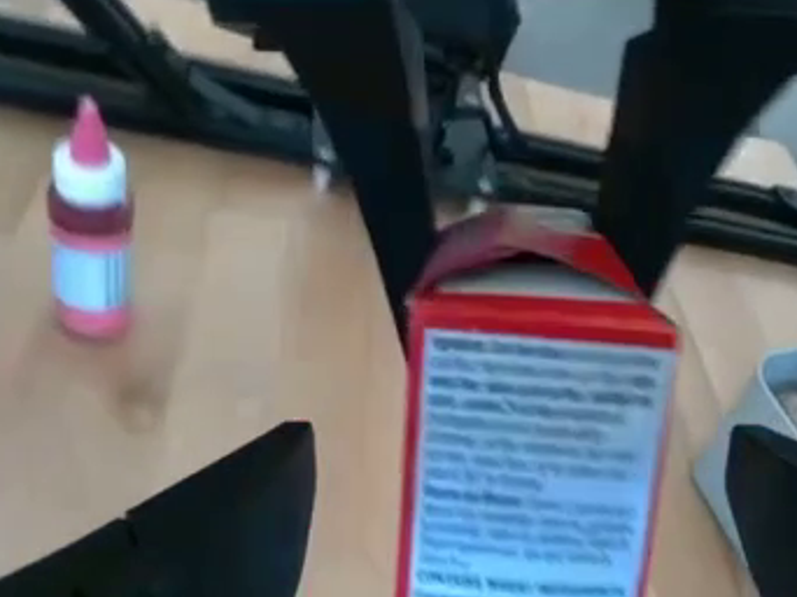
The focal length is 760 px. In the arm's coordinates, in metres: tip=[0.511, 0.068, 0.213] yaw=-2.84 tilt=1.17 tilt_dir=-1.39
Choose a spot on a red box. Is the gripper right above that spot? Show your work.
Red box: at (541, 341)
Going straight down, the gripper lands at: (506, 499)
Offset right in the image: about 0.000 m
Offset up in the image: about 0.015 m
Image right, in the arm's axes = (cos(yaw), sin(yaw)) = (cos(-2.84), sin(-2.84)) = (-0.955, -0.297)
Image up, in the arm's axes = (-sin(yaw), cos(yaw)) = (0.297, -0.955)
Move = offset right * image right + offset up * image up = 0.000 * (-0.955, -0.297) + 0.015 * (0.297, -0.955) = (0.004, -0.014) m
Target = tip + move = (0.511, 0.068) + (0.004, -0.014) = (0.515, 0.054) m
Length of the move = sqrt(0.004^2 + (-0.014)^2) = 0.015 m
Lined up (within 0.02 m)? 0.015 < 0.02, so yes
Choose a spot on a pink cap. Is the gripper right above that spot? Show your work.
Pink cap: at (92, 136)
Going straight down, the gripper lands at: (506, 499)
Offset right in the image: about -0.133 m
Offset up in the image: about 0.203 m
Image right, in the arm's axes = (cos(yaw), sin(yaw)) = (cos(-2.84), sin(-2.84)) = (-0.955, -0.297)
Image up, in the arm's axes = (-sin(yaw), cos(yaw)) = (0.297, -0.955)
Move = offset right * image right + offset up * image up = -0.133 * (-0.955, -0.297) + 0.203 * (0.297, -0.955) = (0.187, -0.154) m
Target = tip + move = (0.511, 0.068) + (0.187, -0.154) = (0.698, -0.086) m
Length of the move = sqrt(0.187^2 + (-0.154)^2) = 0.242 m
Lined up (within 0.02 m)? 0.242 >= 0.02, so no
